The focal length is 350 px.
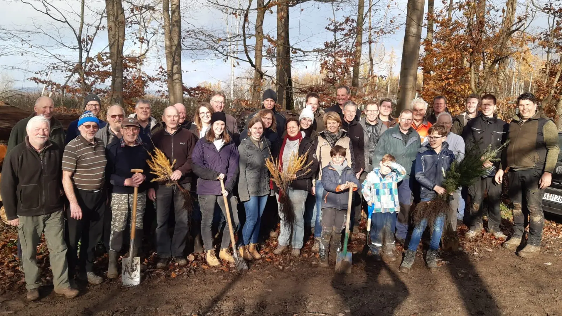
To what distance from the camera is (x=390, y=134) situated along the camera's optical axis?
535cm

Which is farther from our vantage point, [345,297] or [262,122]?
[262,122]

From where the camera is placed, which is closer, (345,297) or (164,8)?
(345,297)

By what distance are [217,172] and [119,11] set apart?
7.39 meters

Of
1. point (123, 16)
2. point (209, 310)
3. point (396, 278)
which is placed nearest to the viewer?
point (209, 310)

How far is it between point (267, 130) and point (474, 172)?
3097mm

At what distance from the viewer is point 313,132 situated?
19.1 feet

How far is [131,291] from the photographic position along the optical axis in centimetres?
432

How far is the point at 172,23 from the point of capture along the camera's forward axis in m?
10.7

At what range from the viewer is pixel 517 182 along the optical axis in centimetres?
566

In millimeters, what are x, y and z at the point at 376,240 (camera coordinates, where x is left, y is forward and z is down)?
(-1412, 5273, 1229)

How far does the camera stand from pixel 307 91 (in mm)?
11453

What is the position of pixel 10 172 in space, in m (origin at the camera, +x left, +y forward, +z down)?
(2.89, 3.78, 0.16)

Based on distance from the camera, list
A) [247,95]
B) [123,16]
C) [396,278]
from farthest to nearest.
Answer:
[247,95] > [123,16] > [396,278]

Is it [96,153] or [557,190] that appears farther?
[557,190]

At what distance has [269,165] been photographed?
504 cm

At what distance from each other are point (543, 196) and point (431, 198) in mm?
3155

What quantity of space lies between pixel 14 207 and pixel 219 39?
7.05 metres

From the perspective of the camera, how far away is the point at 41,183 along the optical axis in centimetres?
394

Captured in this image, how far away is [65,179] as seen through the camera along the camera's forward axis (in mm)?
4062

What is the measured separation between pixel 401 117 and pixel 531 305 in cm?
281

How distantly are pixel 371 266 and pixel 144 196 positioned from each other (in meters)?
3.36

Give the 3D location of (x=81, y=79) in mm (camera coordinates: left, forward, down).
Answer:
(5390, 9594, -2132)
